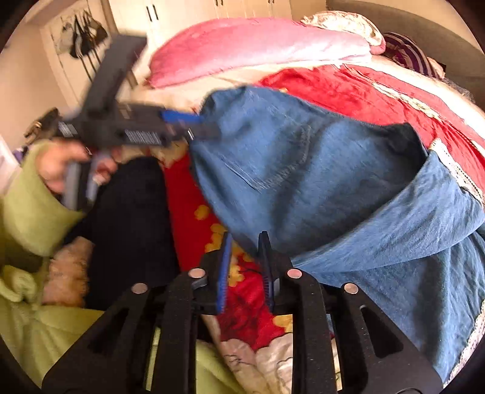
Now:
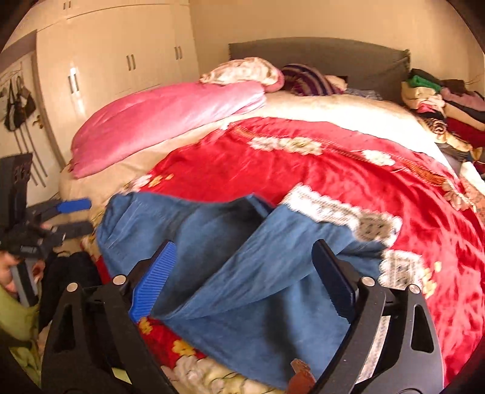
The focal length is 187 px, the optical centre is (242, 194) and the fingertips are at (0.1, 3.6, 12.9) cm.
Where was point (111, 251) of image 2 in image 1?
[206, 147]
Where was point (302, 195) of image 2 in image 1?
[444, 151]
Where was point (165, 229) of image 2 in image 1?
[294, 133]
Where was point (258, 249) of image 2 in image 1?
[431, 188]
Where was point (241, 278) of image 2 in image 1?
[416, 219]
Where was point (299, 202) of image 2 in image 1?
[444, 157]
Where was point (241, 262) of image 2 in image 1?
[418, 198]
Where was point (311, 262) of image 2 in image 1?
[464, 227]
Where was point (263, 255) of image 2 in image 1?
[436, 197]
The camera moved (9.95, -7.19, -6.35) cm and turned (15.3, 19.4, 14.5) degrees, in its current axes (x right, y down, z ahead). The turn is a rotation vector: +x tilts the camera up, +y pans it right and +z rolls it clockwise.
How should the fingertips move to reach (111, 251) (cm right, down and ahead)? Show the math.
Same point in image 1: (206, 147)
Lens distortion: too large to triangulate
Estimated depth ≈ 23.2 cm
Right of the camera ≈ -20.6 cm
Down from the camera ≈ 9.0 cm
Offset = (right, down, depth) − fingertips = (-20.6, 9.0, 23.2) − (0.1, 3.6, 12.9) = (-20.7, 5.4, 10.3) cm
Between the fingers? no
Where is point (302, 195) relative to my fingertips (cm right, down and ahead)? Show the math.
Same point in image 1: (444, 151)
Lens distortion: too large to triangulate
Estimated depth ≈ 29.6 cm
Right of the camera ≈ 9.9 cm
Down from the camera ≈ 0.3 cm
Offset = (right, down, depth) − fingertips = (9.9, 0.3, 29.6) − (0.1, 3.6, 12.9) = (9.8, -3.3, 16.7) cm
Between the fingers? no
